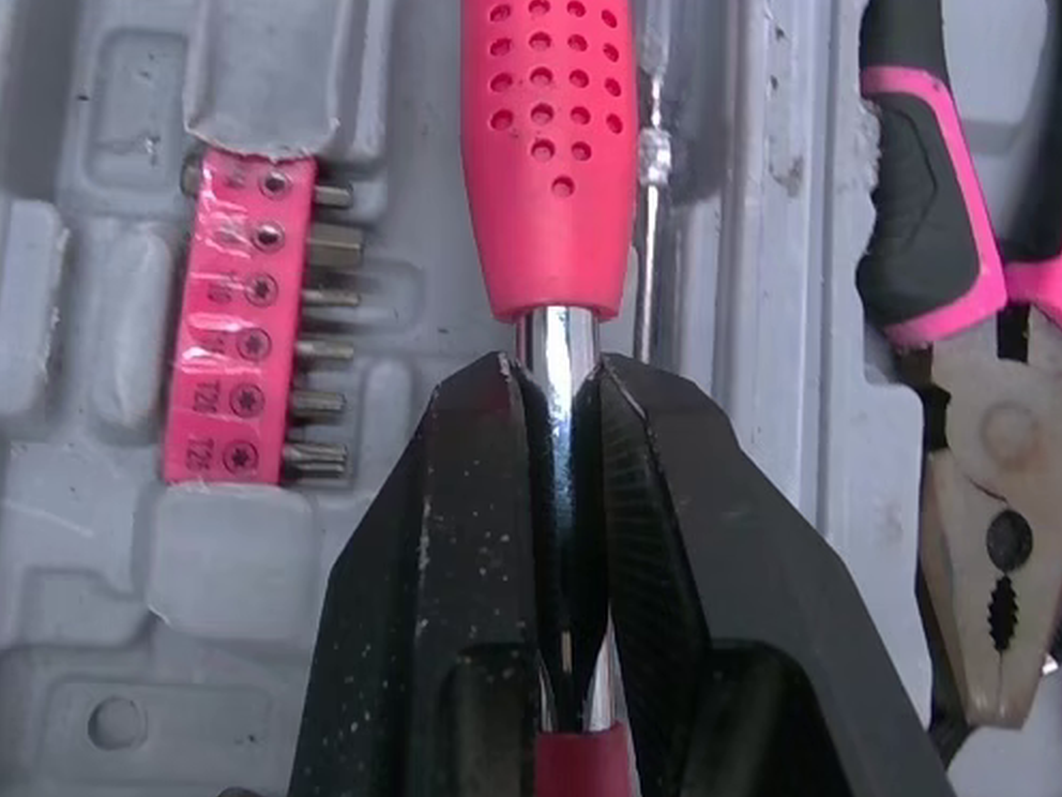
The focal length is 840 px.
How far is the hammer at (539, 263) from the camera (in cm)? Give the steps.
Real span ≈ 1.7 cm
Opposite edges: (482, 263), (626, 263)
Apparent span = 626 − 482 = 144 px
Depth = focal length × real span / apparent span = 840 × 1.7 / 144 = 9.9 cm
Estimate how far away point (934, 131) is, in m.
0.129
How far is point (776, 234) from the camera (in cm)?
12.4
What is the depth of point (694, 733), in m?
0.061
